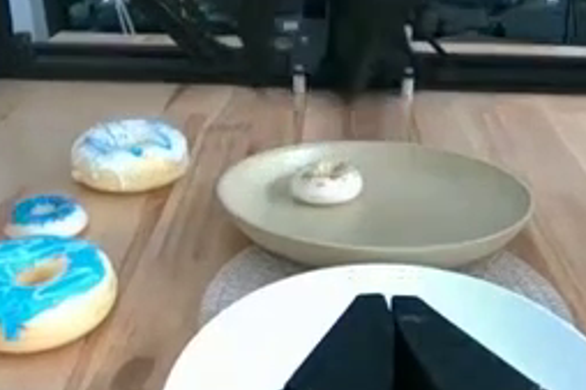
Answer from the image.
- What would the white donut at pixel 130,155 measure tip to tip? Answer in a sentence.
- The real-world length of the white donut at pixel 130,155 comes to approximately 8 cm.
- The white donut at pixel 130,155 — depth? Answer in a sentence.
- Judging by eye, the white donut at pixel 130,155 is 53 cm from the camera.
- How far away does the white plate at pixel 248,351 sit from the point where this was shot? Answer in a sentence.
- Judging by eye, the white plate at pixel 248,351 is 34 cm from the camera.
